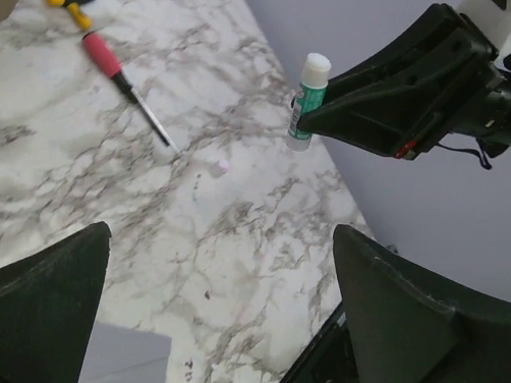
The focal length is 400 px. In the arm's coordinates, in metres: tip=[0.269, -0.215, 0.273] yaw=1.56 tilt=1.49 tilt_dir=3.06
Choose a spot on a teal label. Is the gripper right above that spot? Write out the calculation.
Teal label: pixel (308, 99)
Going straight down, the gripper lands at: (10, 344)
Error right in the image ≈ 0.085 m
Error up in the image ≈ 0.136 m
Image right, in the arm's axes = (cos(yaw), sin(yaw)) = (cos(1.56), sin(1.56)) = (0.011, 1.000)
Image up, in the arm's axes = (-sin(yaw), cos(yaw)) = (-1.000, 0.011)
Move = error right × image right + error up × image up = 0.085 × (0.011, 1.000) + 0.136 × (-1.000, 0.011) = (-0.135, 0.086) m
Target = tip + move = (0.269, -0.215) + (-0.135, 0.086) = (0.134, -0.129) m
Distance to move = √((-0.135)² + 0.086²) = 0.160 m
Lined up (within 0.02 m)? 0.160 ≥ 0.02, so no
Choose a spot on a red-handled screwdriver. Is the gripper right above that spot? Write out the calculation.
Red-handled screwdriver: pixel (98, 51)
Going straight down, the gripper lands at: (10, 344)
Error right in the image ≈ -0.006 m (measured parallel to the ground, though from here the point appears right of the landing spot)
Error up in the image ≈ 0.329 m
Image right, in the arm's axes = (cos(yaw), sin(yaw)) = (cos(1.56), sin(1.56)) = (0.011, 1.000)
Image up, in the arm's axes = (-sin(yaw), cos(yaw)) = (-1.000, 0.011)
Move = error right × image right + error up × image up = -0.006 × (0.011, 1.000) + 0.329 × (-1.000, 0.011) = (-0.329, -0.002) m
Target = tip + move = (0.269, -0.215) + (-0.329, -0.002) = (-0.060, -0.217) m
Distance to move = √((-0.329)² + (-0.002)²) = 0.329 m
Lined up (within 0.02 m)? 0.329 ≥ 0.02, so no
